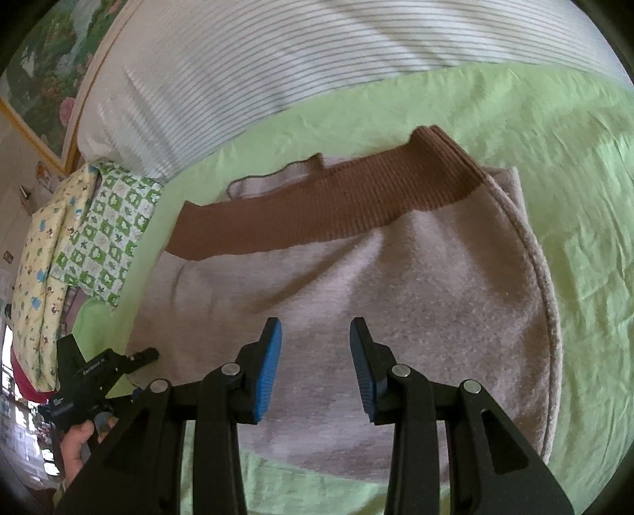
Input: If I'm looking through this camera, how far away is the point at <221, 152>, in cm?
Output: Close to 36.1 centimeters.
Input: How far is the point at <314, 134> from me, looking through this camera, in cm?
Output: 27.3 centimeters or so.
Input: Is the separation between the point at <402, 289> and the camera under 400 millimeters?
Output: Yes
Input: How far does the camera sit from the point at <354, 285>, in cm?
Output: I'd say 18.0 centimeters.
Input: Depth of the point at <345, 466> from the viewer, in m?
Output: I'd say 0.123 meters.
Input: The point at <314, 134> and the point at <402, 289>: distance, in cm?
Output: That's roughly 21.9 centimeters.
